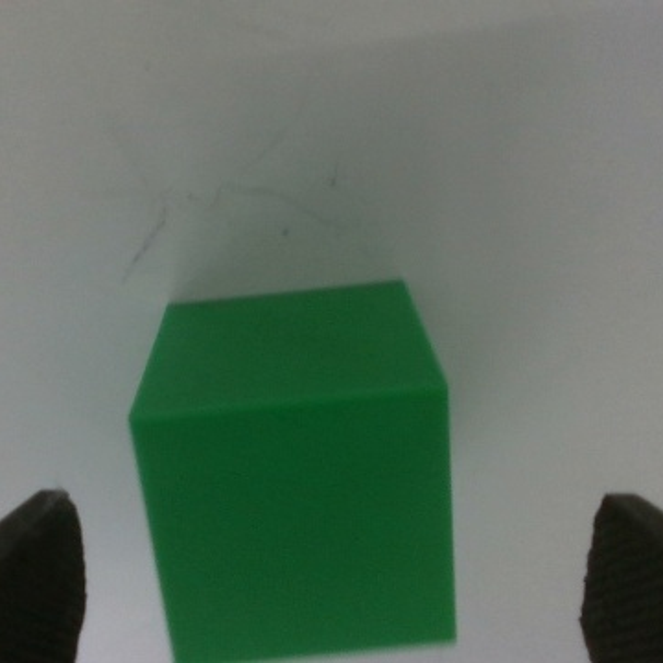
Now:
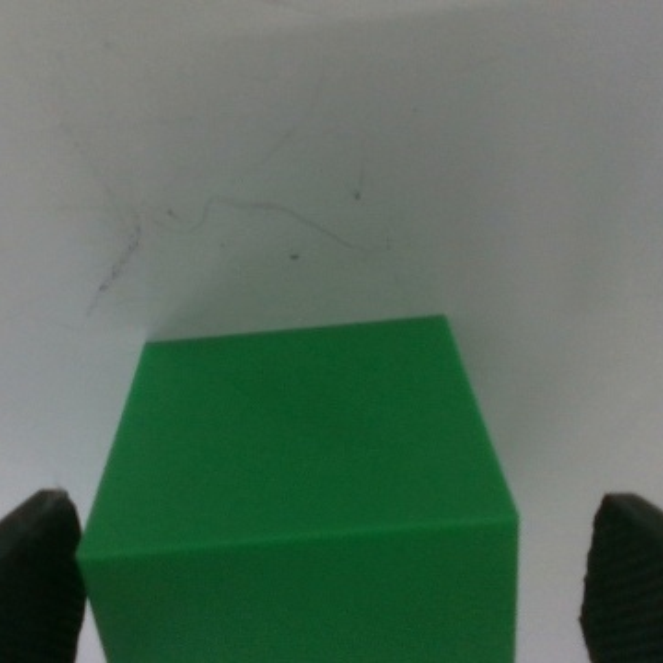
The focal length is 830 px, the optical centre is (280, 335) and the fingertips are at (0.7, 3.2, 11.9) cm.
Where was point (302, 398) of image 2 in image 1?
[290, 331]
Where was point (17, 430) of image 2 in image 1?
[63, 382]
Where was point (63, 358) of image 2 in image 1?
[103, 318]
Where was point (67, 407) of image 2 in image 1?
[104, 362]
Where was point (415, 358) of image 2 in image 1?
[378, 304]
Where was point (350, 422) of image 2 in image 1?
[325, 343]
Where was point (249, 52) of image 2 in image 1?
[251, 72]
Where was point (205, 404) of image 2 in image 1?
[216, 337]
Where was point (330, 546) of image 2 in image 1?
[306, 412]
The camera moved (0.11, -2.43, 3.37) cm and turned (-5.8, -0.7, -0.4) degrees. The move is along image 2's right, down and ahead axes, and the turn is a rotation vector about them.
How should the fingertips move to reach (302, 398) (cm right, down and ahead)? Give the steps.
In image 1: (290, 331)
Lens distortion: small
Without the rotation = (290, 331) rotated by (5.8, 0.7, 0.4) degrees = (301, 247)
Disparity in y = 247 - 398 = -151 px
Pixels from centre = 247 - 335 = -88 px
Depth = (focal length × move down - pixels from centre × move ahead) / disparity = (830 × (-2.43) - (-88) × 3.37) / (-151) = (-2016.9 - (-296.56)) / (-151) = -1720.34 / (-151) = 11.4 cm
Right of the camera = (x - centre x) × depth / focal length = (302 - 280) × 11.4 / 830 = 0.3 cm
Down from the camera = (y - centre y) × depth / focal length = (398 - 335) × 11.4 / 830 = 0.9 cm
Offset = (right, down, depth) - fingertips = (0.3, 0.9, 11.4) - (0.7, 3.2, 11.9) = (-0.4, -2.3, -0.5) cm
Between the fingers? no
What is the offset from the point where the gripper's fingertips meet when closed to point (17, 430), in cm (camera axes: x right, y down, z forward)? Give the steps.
In image 1: (63, 382)
Lens distortion: small
Without the rotation = (63, 382) rotated by (5.8, 0.7, 0.4) degrees = (74, 296)
Disparity in y = 296 - 430 = -134 px
Pixels from centre = 296 - 335 = -39 px
Depth = (focal length × move down - pixels from centre × move ahead) / disparity = (830 × (-2.43) - (-39) × 3.37) / (-134) = (-2016.9 - (-131.43)) / (-134) = -1885.47 / (-134) = 14.1 cm
Right of the camera = (x - centre x) × depth / focal length = (17 - 280) × 14.1 / 830 = -4.5 cm
Down from the camera = (y - centre y) × depth / focal length = (430 - 335) × 14.1 / 830 = 1.6 cm
Offset = (right, down, depth) - fingertips = (-4.5, 1.6, 14.1) - (0.7, 3.2, 11.9) = (-5.2, -1.6, 2.2) cm
Between the fingers? no
